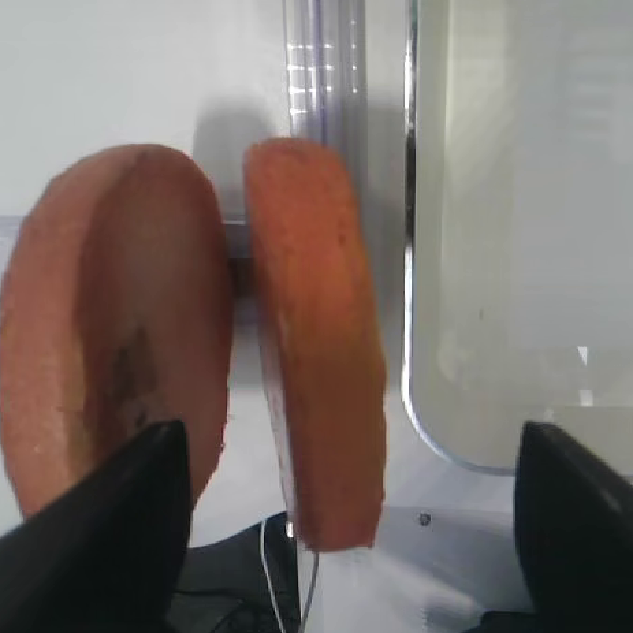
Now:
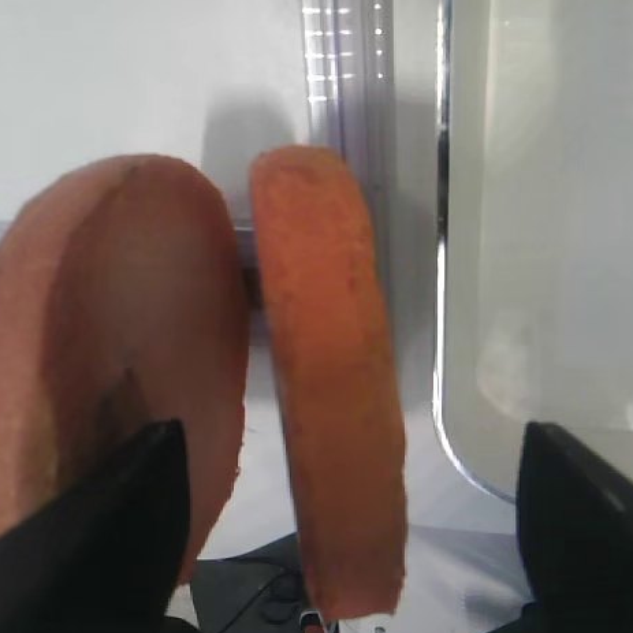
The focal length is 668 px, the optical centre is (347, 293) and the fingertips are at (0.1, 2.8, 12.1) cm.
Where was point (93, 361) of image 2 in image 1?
[114, 314]
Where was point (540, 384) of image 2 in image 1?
[496, 365]
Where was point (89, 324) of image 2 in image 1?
[111, 282]
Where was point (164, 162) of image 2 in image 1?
[168, 151]
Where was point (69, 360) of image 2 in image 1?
[96, 309]
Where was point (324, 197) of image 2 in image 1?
[316, 175]
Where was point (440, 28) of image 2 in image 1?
[408, 40]
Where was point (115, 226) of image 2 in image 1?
[131, 200]
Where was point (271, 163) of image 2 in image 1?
[267, 148]
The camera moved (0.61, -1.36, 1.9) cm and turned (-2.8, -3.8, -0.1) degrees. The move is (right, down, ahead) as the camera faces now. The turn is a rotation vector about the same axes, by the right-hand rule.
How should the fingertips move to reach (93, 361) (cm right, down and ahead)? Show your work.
Match in image 1: (114, 314)
Lens distortion: small
Corrected for the turn = (114, 314) rotated by (2.8, 3.8, 0.1) degrees = (163, 281)
Disparity in y = 281 - 361 = -80 px
Pixels from centre = 281 - 293 = -12 px
Depth = (focal length × move down - pixels from centre × move ahead) / disparity = (668 × (-1.36) - (-12) × 1.9) / (-80) = (-908.48 - (-22.8)) / (-80) = -885.68 / (-80) = 11.1 cm
Right of the camera = (x - centre x) × depth / focal length = (93 - 347) × 11.1 / 668 = -4.2 cm
Down from the camera = (y - centre y) × depth / focal length = (361 - 293) × 11.1 / 668 = 1.1 cm
From the fingertips = (right, down, depth) - fingertips = (-4.2, 1.1, 11.1) - (0.1, 2.8, 12.1) = (-4.3, -1.7, -1.0) cm
Between the fingers? no
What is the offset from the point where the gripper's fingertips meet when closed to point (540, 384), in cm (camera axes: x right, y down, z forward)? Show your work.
Match in image 1: (496, 365)
Lens distortion: small
Corrected for the turn = (496, 365) rotated by (2.8, 3.8, 0.1) degrees = (542, 333)
Disparity in y = 333 - 384 = -51 px
Pixels from centre = 333 - 293 = 40 px
Depth = (focal length × move down - pixels from centre × move ahead) / disparity = (668 × (-1.36) - 40 × 1.9) / (-51) = (-908.48 - 76) / (-51) = -984.48 / (-51) = 19.3 cm
Right of the camera = (x - centre x) × depth / focal length = (540 - 347) × 19.3 / 668 = 5.6 cm
Down from the camera = (y - centre y) × depth / focal length = (384 - 293) × 19.3 / 668 = 2.6 cm
From the fingertips = (right, down, depth) - fingertips = (5.6, 2.6, 19.3) - (0.1, 2.8, 12.1) = (5.5, -0.2, 7.2) cm
Between the fingers? no
